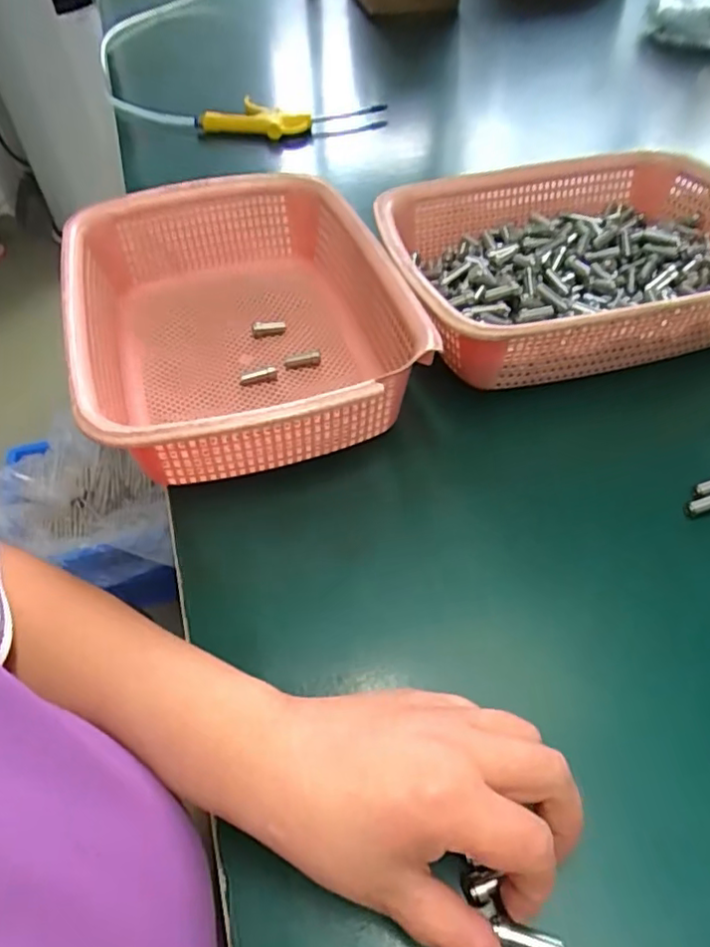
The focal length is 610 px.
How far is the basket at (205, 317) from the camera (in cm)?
45.0
